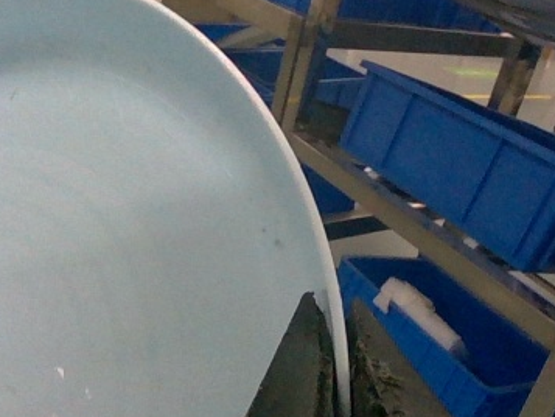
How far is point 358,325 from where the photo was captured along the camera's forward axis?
0.288ft

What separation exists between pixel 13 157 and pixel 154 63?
1.67 inches

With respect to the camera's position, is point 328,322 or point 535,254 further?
point 535,254

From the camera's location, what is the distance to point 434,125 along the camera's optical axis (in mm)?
1045

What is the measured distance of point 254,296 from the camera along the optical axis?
0.114 metres

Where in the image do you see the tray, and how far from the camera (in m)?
(30, 287), 0.133 m

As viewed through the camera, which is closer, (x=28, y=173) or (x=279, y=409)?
(x=279, y=409)

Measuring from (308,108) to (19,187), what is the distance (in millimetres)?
1110

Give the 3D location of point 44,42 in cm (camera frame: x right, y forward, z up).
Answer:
(-5.3, 13.8, 3.7)

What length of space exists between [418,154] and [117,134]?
0.977 metres

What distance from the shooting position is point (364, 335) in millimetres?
86

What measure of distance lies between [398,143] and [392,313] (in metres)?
0.353

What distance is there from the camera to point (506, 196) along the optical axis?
3.094 ft

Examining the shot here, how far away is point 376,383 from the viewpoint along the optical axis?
79 mm

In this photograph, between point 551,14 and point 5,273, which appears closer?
point 5,273

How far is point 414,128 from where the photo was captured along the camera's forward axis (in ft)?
3.534

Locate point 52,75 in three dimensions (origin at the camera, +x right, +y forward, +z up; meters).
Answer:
(-0.052, 0.140, 0.030)

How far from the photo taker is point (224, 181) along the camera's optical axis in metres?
0.120
